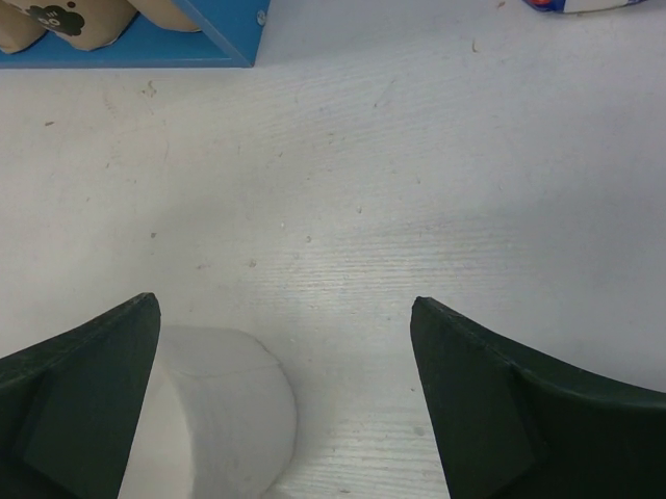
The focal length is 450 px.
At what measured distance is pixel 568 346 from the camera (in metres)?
0.233

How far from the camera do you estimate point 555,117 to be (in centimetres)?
25.3

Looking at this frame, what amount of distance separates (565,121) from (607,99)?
21 millimetres

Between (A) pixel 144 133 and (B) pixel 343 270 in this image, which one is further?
(A) pixel 144 133

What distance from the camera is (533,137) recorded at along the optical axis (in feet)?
0.836

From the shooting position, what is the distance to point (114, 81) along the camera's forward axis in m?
0.381

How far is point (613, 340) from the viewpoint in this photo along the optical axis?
0.227 m

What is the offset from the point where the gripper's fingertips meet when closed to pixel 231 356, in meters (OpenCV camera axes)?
(-0.039, 0.040, 0.094)

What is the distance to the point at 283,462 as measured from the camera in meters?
0.261

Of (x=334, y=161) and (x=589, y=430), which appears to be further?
(x=334, y=161)

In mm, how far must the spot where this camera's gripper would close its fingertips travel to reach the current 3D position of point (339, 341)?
133

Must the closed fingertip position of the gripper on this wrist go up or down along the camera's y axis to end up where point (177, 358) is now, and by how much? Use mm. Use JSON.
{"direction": "down", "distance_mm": 32}

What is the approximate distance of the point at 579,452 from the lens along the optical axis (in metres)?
0.067

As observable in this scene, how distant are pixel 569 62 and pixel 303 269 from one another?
0.190 m

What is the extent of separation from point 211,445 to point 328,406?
0.093 metres

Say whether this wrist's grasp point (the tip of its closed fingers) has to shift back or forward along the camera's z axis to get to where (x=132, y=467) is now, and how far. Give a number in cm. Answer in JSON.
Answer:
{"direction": "forward", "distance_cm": 4.3}

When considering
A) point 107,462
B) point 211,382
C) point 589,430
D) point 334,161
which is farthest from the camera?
point 334,161

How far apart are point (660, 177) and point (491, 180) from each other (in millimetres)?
76

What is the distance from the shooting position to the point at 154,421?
0.191m

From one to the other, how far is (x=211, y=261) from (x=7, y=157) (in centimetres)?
28.0

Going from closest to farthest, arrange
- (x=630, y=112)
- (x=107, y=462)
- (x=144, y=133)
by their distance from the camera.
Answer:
1. (x=107, y=462)
2. (x=630, y=112)
3. (x=144, y=133)

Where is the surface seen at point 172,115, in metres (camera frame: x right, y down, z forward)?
(-0.129, -0.107, 0.351)

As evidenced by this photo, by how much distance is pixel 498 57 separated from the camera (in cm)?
26.8

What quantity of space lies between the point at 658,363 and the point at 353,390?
14.9cm

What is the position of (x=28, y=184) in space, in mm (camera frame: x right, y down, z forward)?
(-290, -62, 404)

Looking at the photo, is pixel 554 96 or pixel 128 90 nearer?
pixel 554 96

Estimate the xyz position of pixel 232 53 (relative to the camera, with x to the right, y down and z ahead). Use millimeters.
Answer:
(-71, -139, 313)
